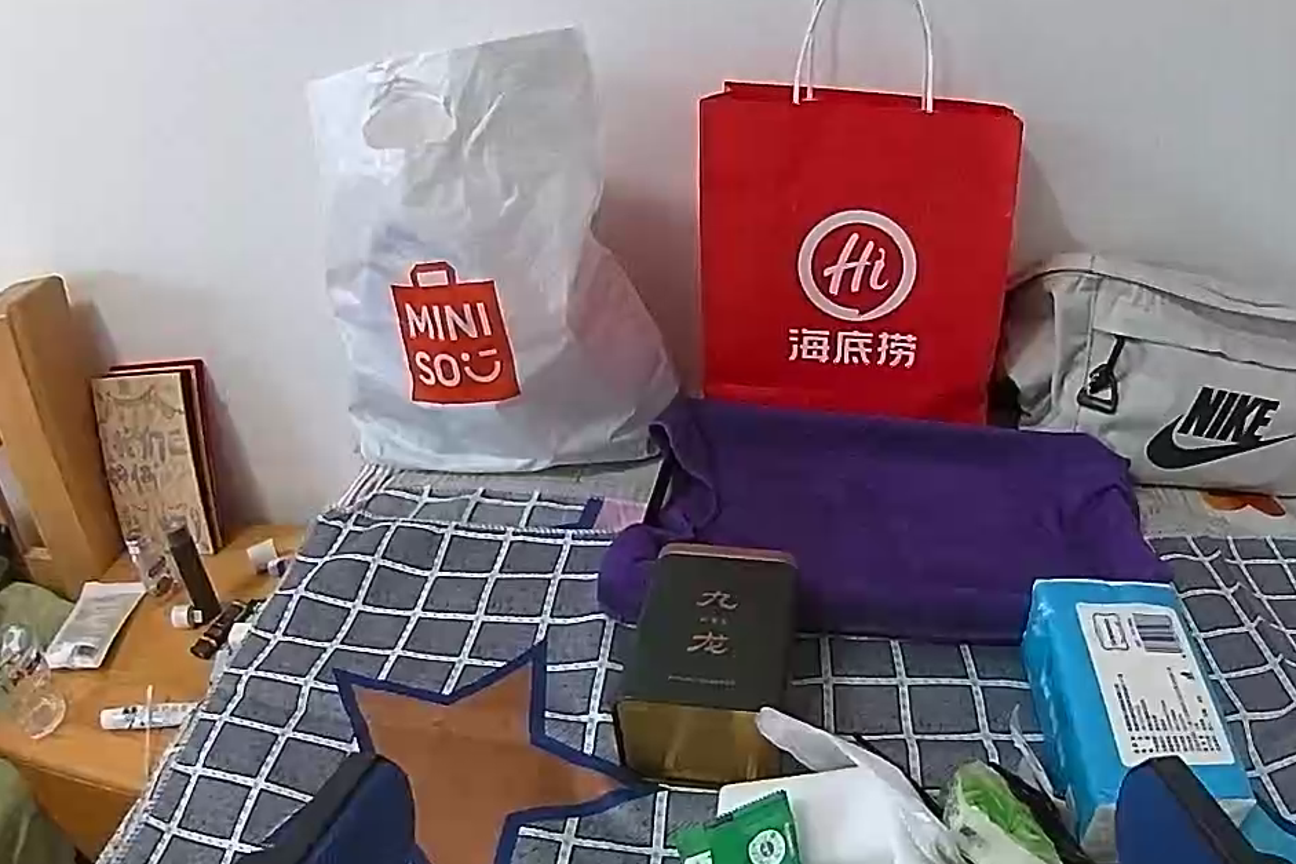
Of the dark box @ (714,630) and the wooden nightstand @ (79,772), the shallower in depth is the dark box.
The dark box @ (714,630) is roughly 76 mm across.
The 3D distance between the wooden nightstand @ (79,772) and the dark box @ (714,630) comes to 628 mm.
